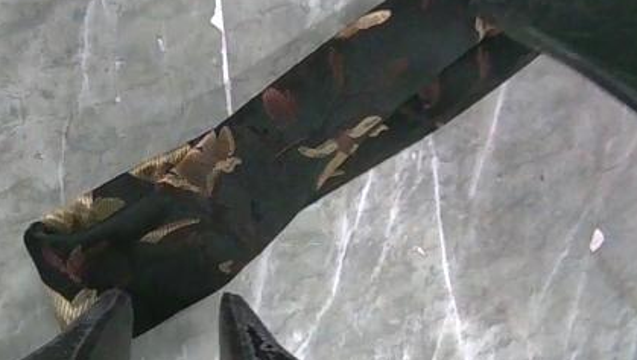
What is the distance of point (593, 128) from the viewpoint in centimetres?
29.3

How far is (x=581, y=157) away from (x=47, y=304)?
0.22 m

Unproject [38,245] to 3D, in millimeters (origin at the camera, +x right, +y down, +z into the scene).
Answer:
(-70, 16, 155)

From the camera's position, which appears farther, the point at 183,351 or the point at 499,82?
the point at 499,82

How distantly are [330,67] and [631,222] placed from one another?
0.607 feet

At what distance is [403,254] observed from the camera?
23.3 centimetres

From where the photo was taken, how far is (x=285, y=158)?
190 millimetres

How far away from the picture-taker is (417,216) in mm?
236

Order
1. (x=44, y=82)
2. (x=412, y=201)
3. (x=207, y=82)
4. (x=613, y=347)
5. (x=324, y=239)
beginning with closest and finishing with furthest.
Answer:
(x=44, y=82), (x=207, y=82), (x=324, y=239), (x=412, y=201), (x=613, y=347)

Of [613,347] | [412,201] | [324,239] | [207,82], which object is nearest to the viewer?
[207,82]

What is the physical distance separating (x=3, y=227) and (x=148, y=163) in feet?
0.14

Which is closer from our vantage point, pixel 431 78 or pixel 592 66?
pixel 592 66

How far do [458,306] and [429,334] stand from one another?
0.65 inches

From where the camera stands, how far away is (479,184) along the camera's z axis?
0.25m

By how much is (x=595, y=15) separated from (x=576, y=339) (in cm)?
18.2

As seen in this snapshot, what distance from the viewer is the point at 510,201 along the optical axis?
265mm

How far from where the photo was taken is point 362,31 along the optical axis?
0.662 ft

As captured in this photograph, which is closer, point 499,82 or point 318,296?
point 318,296

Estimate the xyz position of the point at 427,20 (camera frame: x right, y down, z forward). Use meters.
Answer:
(0.032, -0.049, 0.217)

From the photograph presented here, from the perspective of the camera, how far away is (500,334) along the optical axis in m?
0.27

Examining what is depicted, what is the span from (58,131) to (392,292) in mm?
127

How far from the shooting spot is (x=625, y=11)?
0.16m

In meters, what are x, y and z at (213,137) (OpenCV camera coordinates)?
(-0.029, -0.012, 0.180)
